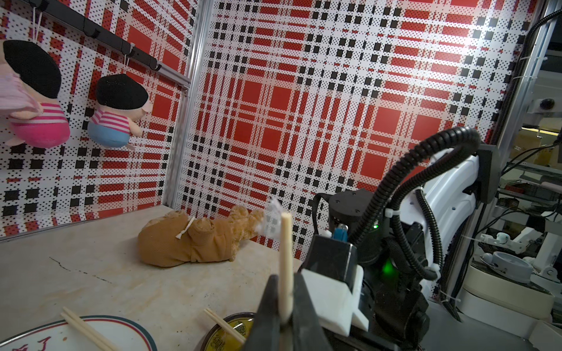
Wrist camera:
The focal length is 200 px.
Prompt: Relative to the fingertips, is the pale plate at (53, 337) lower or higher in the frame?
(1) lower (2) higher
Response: 1

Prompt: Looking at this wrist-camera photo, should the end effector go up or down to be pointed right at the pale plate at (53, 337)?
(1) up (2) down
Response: 2

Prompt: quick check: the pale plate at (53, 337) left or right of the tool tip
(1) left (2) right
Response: 1

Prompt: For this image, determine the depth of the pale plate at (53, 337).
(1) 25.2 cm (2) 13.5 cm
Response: 1

